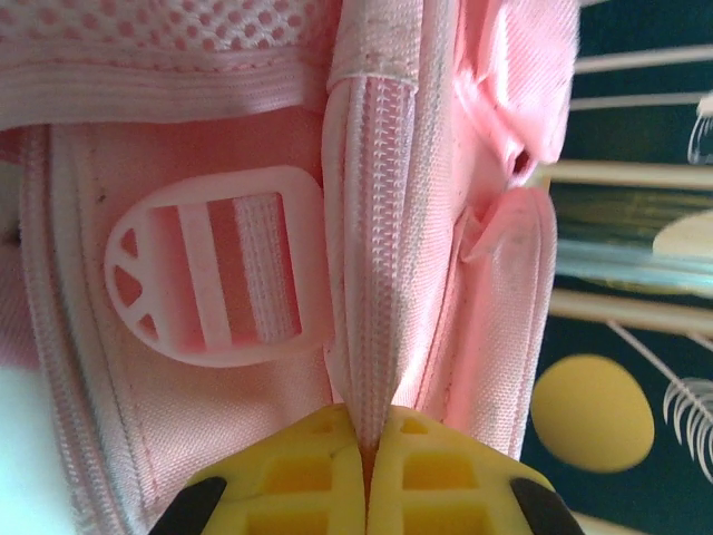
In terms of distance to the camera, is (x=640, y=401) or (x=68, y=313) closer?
(x=68, y=313)

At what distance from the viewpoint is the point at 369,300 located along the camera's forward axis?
7.8 centimetres

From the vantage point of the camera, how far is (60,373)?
8.1cm

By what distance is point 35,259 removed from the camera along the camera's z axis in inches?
3.02

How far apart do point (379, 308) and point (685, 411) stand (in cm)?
80.8

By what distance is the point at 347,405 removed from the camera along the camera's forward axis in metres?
0.082

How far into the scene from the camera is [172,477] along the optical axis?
0.308 feet

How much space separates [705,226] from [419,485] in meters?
0.733

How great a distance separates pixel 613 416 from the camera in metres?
0.700

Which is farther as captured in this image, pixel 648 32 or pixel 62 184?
pixel 648 32

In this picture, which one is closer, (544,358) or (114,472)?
(114,472)

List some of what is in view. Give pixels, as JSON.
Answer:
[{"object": "pale plastic buckle", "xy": [217, 268]}]

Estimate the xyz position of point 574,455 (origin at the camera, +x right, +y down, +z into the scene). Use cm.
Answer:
(35.2, 29.6, 69.9)

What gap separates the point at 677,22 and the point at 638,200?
0.966 ft

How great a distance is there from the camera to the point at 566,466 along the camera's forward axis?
2.288 ft

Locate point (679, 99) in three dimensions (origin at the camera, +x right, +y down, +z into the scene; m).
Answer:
(0.311, -0.163, 0.418)

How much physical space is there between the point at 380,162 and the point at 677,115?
19.72 inches

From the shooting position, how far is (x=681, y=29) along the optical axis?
35.3 centimetres
